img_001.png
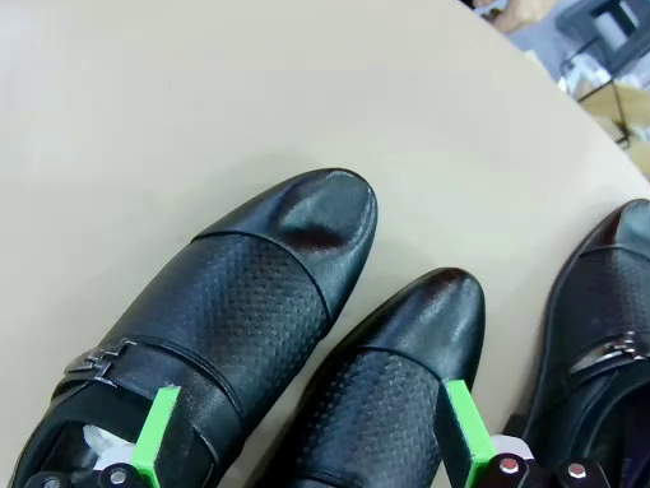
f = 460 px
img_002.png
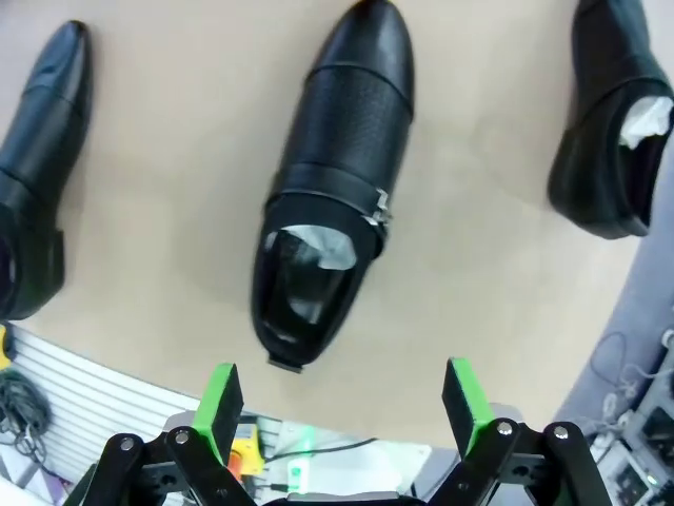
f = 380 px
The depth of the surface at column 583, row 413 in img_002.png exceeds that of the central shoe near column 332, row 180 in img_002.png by 126.5 centimeters.
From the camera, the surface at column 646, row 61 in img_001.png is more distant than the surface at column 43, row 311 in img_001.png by 134.4 centimeters.
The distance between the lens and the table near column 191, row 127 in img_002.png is 28.6 centimeters.
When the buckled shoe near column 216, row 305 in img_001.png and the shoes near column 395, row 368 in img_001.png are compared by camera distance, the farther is the shoes.
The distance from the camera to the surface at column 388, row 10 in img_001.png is 31.6 centimeters.
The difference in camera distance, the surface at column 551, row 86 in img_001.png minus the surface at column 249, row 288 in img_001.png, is 13.7 centimeters.
